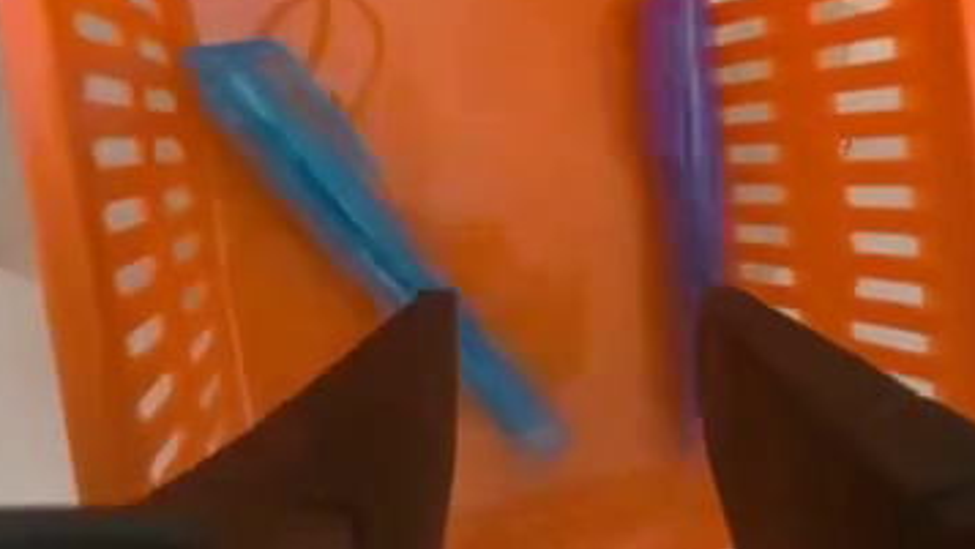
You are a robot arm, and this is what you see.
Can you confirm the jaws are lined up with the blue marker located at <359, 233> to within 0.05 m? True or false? true
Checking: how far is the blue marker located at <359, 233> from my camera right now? 0.139 m
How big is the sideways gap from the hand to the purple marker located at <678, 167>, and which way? 0.020 m right
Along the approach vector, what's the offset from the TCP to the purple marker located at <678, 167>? 0.051 m
